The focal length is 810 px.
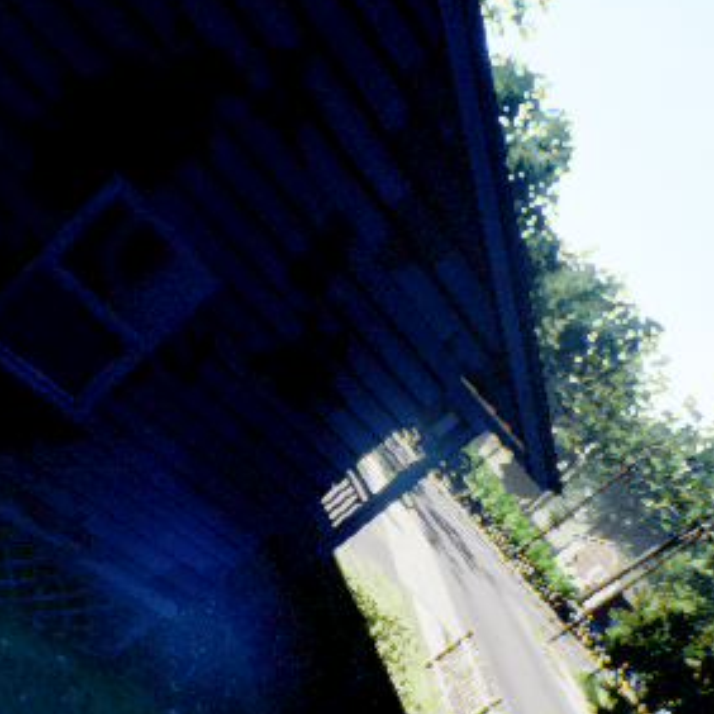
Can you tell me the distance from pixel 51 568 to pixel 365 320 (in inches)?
165

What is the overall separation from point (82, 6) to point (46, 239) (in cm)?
138

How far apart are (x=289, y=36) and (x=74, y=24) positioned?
1.30m

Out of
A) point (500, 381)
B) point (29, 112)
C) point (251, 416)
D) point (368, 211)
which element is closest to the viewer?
point (29, 112)

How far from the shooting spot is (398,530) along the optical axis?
26.6 meters

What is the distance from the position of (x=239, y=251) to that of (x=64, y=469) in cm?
222

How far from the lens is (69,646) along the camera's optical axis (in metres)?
7.19

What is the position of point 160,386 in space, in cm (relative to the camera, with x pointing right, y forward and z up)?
(-154, 633, -25)

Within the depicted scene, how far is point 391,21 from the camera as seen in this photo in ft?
19.0

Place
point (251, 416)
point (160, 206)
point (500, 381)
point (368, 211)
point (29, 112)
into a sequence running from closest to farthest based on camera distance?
point (29, 112) → point (160, 206) → point (368, 211) → point (251, 416) → point (500, 381)

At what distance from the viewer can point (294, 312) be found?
6436 mm

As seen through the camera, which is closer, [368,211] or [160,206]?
[160,206]

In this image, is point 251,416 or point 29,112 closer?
point 29,112

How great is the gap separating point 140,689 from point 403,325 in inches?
175

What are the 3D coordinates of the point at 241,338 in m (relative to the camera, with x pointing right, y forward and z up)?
(-0.90, 6.38, 0.11)

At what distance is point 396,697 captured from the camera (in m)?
13.9

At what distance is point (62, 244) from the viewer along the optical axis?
223 inches

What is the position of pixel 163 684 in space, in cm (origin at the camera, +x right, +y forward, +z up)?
(-205, 795, -344)

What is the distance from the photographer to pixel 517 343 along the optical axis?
656cm

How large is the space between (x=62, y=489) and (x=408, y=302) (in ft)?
10.5

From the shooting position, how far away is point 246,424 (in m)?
6.72

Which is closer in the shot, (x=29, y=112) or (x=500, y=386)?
(x=29, y=112)

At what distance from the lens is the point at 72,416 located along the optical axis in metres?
6.19
